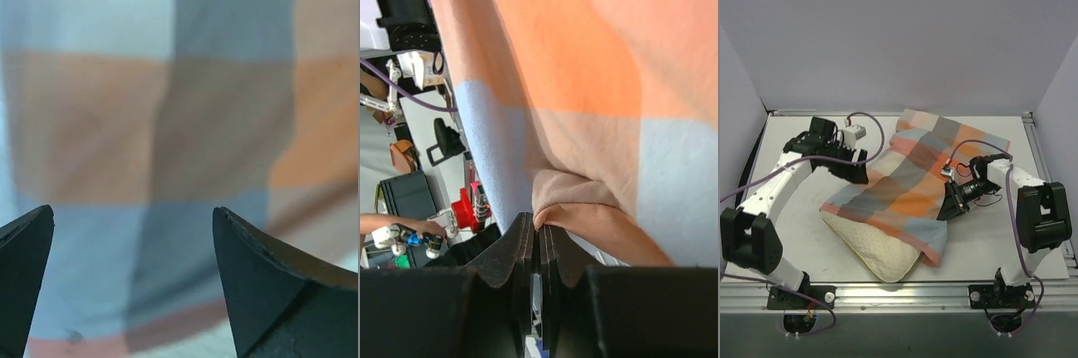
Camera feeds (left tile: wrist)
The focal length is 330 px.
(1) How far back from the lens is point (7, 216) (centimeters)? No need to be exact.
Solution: About 21 cm.
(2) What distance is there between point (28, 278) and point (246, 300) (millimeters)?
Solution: About 75 mm.
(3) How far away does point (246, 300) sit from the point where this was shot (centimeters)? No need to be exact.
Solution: About 10 cm.
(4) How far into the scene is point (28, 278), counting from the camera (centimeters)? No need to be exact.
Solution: About 11 cm.
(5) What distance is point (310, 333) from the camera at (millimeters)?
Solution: About 67 mm.
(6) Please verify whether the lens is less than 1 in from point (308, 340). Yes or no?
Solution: No.
